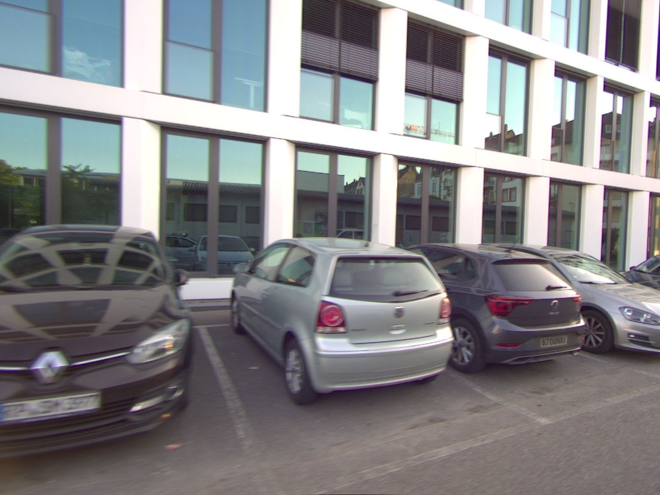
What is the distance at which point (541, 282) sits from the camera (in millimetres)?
4732

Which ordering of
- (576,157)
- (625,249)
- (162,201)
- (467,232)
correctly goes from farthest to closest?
1. (625,249)
2. (576,157)
3. (467,232)
4. (162,201)

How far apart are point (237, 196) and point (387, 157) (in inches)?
670

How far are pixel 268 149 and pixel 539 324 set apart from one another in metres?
6.29

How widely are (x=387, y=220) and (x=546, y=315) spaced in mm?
5674

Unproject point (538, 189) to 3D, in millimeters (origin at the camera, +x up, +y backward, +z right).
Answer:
(1703, -12009, 6362)

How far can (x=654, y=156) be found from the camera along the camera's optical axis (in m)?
15.6

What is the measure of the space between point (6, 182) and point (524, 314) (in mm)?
25779

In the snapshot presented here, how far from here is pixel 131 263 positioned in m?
4.95

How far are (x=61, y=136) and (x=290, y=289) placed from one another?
5.97 meters

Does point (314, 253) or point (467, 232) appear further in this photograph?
point (467, 232)

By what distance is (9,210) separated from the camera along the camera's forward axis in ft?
70.8

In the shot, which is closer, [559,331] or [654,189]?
[559,331]

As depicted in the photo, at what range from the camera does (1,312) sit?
9.49 ft

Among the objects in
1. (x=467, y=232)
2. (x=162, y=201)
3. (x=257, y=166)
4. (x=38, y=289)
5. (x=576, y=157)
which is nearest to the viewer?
(x=38, y=289)

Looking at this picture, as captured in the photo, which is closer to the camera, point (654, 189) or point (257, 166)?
point (257, 166)

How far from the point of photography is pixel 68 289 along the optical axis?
3.49m

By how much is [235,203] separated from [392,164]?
55.3 feet

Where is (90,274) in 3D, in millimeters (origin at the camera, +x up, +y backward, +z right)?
(-335, -5412, -3052)

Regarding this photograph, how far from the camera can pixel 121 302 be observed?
327cm

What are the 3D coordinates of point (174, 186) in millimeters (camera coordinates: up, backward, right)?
(3339, -23741, -8776)

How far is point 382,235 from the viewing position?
982cm

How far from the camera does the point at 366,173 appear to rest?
33.5 ft
